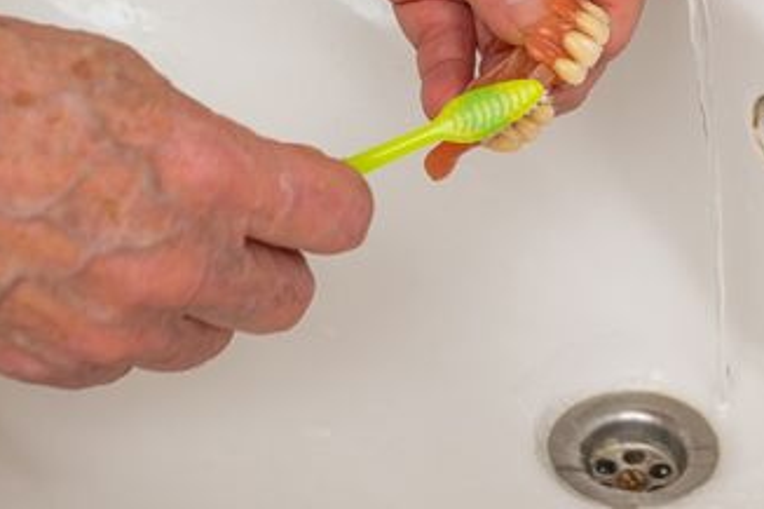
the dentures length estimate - 7.7 centimeters.
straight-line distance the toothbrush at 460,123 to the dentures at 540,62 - 3.7 centimeters.
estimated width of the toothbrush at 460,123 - 1.5 centimeters.
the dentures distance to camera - 97.6 centimeters.
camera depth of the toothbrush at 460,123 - 95.7 centimeters.
